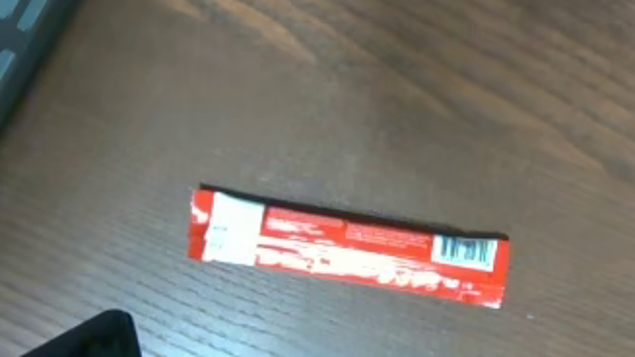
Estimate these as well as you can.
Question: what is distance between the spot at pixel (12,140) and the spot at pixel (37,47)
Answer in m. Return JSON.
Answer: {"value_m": 0.048}

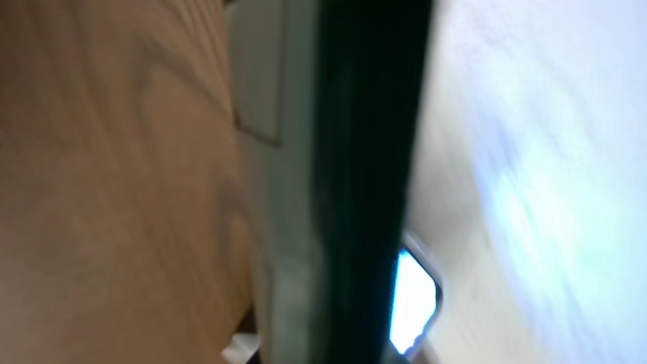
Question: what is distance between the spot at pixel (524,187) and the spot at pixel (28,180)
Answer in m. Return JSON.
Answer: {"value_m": 0.293}

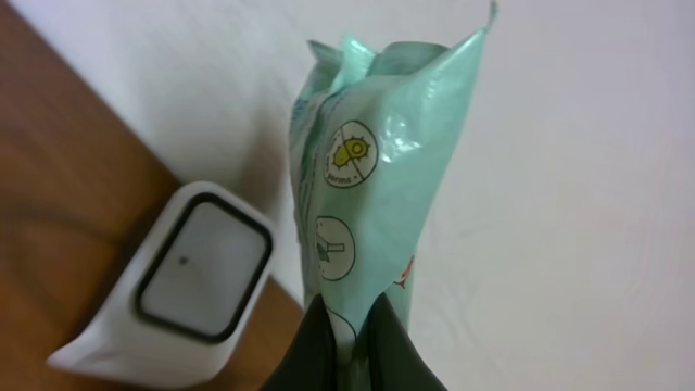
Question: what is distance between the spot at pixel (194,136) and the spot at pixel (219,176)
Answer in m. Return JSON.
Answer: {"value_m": 0.039}

